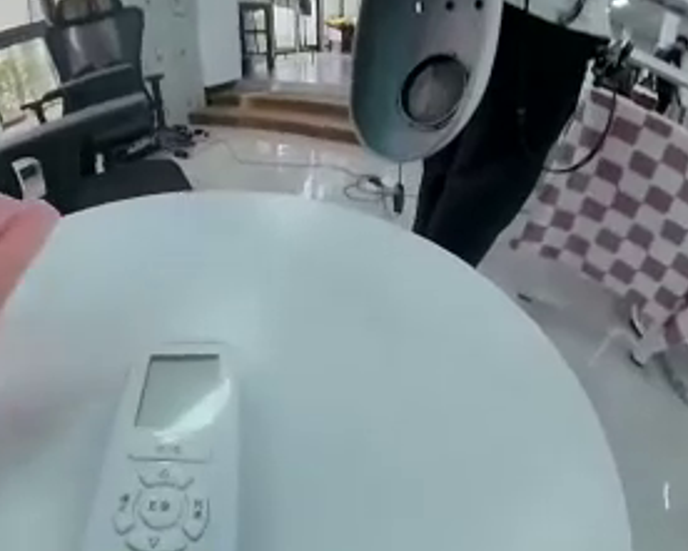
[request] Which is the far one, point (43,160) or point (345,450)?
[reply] point (43,160)
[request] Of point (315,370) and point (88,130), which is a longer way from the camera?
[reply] point (88,130)
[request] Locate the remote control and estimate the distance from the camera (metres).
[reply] (158,537), 0.09 m
